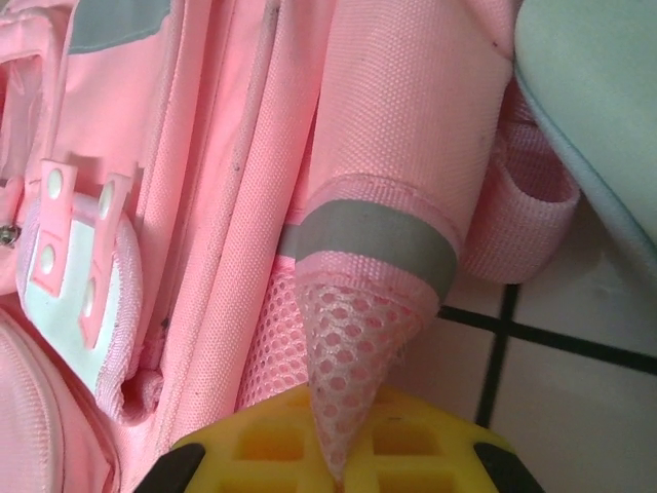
Query: Would you say point <503, 365> lies more than 14 cm from where the camera is? Answer yes or no.
Result: No.
Query: Farther one, point <236, 230> or point <470, 42>?
Result: Point <236, 230> is further.
Query: Tell me the distance from the viewpoint to point <299, 200>. [centimetres] Roughly is fine.
Result: Roughly 11 cm from the viewpoint.
Query: What is the depth value of point <547, 393>? [centimetres] Roughly is fine.
Result: Roughly 10 cm from the viewpoint.
Query: Calculate the distance from point <470, 42> to point <299, 200>. [centimetres] Roughly is fine.
Result: About 6 cm.
Query: So which is further, point <586, 172> or point <276, 261>?
Result: Farther: point <276, 261>
